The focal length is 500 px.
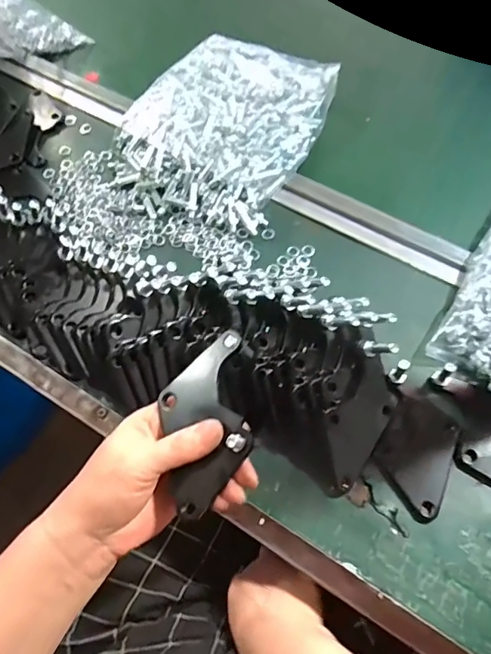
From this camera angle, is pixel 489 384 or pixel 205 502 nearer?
pixel 205 502

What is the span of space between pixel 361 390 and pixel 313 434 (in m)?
0.053

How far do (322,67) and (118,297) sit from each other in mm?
357

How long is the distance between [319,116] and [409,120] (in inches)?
5.65

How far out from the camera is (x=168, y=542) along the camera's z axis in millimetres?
453

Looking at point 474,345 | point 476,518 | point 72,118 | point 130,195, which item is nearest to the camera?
point 476,518

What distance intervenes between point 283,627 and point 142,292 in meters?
0.282

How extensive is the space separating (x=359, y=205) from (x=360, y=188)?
13.2 centimetres

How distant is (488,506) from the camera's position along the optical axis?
0.388 meters

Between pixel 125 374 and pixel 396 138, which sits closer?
pixel 125 374

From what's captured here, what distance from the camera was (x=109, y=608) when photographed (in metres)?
0.421

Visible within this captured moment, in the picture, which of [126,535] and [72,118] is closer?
[126,535]

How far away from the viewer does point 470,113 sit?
630 mm

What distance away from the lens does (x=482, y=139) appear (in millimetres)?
630

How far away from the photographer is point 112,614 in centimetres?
41.9

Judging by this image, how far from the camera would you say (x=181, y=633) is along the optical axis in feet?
1.311

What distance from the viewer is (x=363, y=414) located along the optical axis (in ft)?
1.325

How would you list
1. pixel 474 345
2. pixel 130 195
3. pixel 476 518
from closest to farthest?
pixel 476 518 → pixel 474 345 → pixel 130 195

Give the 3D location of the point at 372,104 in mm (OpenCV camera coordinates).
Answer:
(161, -283, 636)

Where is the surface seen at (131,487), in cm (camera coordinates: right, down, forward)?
(-6.7, 9.5, 29.6)

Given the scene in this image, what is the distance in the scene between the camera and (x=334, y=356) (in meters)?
0.415

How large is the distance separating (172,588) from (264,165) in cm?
41.3

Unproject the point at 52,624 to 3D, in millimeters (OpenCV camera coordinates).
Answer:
(-115, 178, 299)
